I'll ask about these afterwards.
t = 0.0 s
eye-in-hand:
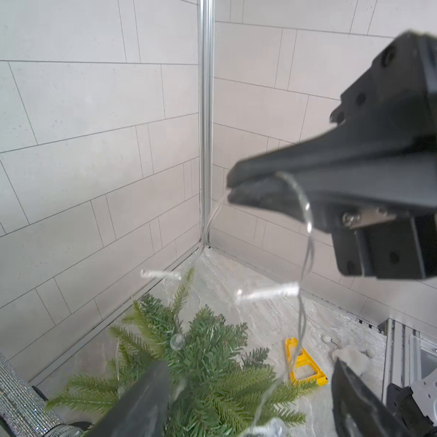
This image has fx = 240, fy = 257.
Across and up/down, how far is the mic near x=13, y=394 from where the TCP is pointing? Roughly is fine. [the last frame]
318 millimeters left, then 244 millimeters down
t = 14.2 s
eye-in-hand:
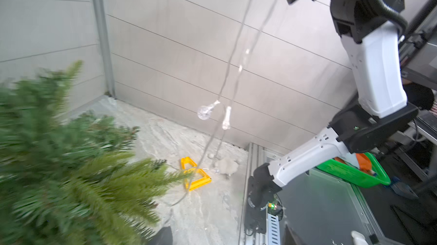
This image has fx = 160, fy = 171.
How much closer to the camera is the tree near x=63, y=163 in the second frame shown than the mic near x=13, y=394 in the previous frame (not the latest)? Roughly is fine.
148 millimeters
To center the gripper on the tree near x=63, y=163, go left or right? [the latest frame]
left
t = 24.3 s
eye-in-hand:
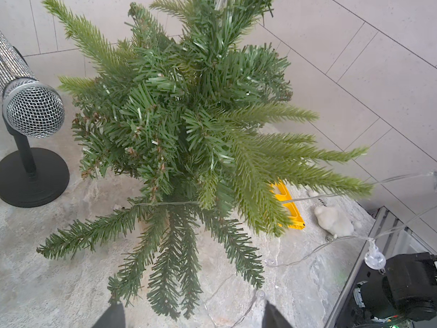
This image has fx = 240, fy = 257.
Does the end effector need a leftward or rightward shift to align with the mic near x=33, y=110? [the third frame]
left
